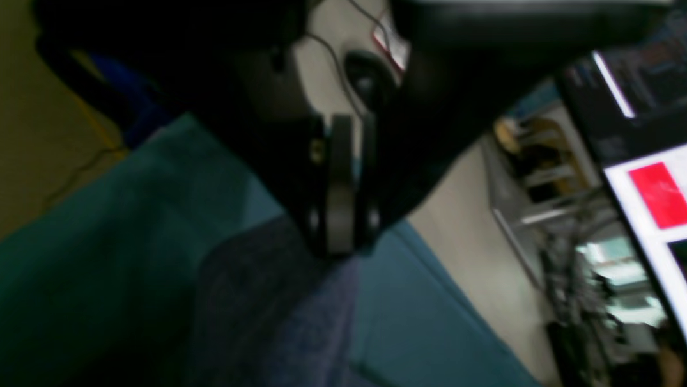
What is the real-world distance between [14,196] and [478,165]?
105.1 cm

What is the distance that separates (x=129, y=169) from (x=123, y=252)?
0.04 meters

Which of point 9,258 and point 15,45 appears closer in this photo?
point 9,258

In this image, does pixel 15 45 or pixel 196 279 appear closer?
pixel 196 279

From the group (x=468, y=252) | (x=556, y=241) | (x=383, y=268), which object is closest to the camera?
(x=383, y=268)

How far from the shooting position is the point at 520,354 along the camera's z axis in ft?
1.62

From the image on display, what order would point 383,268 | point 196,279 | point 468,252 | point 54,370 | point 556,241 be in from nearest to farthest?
point 54,370 < point 196,279 < point 383,268 < point 468,252 < point 556,241

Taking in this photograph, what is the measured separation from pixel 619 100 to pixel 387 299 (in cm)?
72.9

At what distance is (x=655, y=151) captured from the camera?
62.6 centimetres

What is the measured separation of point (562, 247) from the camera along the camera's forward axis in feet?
3.44

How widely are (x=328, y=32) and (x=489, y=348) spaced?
43.2 centimetres

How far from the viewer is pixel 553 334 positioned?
0.64m

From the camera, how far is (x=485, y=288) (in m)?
0.49

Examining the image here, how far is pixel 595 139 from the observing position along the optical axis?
69.4 centimetres

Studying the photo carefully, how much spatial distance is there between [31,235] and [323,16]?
377 mm

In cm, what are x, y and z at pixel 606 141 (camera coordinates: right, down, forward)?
(52.9, -10.5, 68.2)

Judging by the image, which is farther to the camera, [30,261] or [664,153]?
[664,153]

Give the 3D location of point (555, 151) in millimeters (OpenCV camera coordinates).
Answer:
(776, -152, 1228)

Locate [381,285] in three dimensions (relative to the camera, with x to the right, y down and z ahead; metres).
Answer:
(0.033, 0.082, 0.283)

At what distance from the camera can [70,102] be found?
35.48 inches

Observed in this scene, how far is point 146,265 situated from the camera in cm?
15.2

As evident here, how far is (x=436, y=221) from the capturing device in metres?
0.45

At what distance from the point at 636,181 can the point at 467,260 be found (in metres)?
0.40
